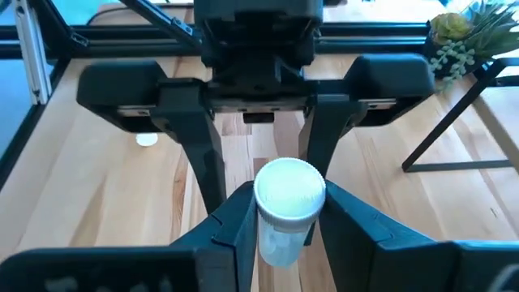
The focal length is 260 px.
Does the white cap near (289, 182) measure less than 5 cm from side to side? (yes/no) yes
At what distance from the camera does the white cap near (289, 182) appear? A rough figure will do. 10 cm
